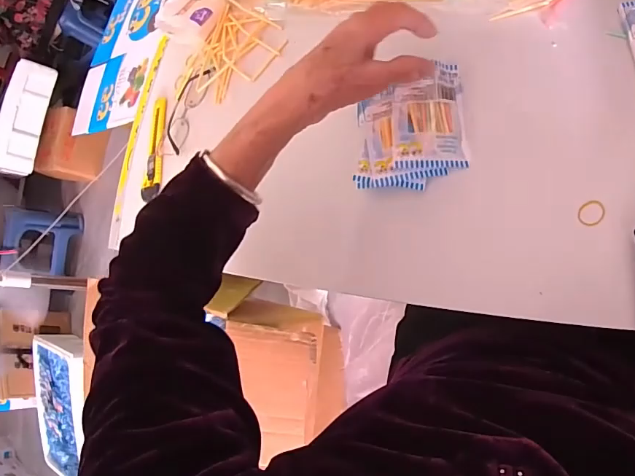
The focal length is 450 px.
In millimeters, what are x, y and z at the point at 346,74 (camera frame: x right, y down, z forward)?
(15, -106, 279)

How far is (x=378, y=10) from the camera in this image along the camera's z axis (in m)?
0.315

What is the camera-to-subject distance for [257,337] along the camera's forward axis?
2.045 ft

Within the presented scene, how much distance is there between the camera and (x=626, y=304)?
0.920 feet

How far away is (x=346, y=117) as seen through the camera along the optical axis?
0.427 metres

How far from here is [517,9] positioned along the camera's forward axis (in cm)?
35.8

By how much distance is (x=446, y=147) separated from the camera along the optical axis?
370 millimetres

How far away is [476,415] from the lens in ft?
0.871

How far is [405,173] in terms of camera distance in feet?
1.239

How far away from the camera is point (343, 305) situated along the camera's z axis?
116.2 centimetres
